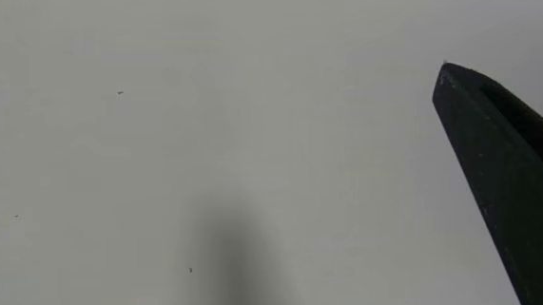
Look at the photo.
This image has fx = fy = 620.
Please tell me the depth of the surface at 287,75 as seen from the camera.
Answer:
0.245 meters
The surface at 49,286 to the surface at 48,230, how far?
Answer:
0.020 meters
Estimate the distance between the camera and the surface at 519,53.
Answer:
0.262 meters
depth of the surface at 299,259
Answer:
0.196 meters
